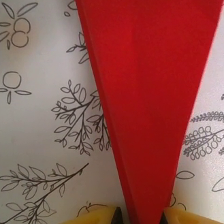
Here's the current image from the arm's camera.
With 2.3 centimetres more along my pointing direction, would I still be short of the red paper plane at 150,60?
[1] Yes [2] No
[2]
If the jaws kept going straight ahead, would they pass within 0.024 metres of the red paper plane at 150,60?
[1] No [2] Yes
[1]
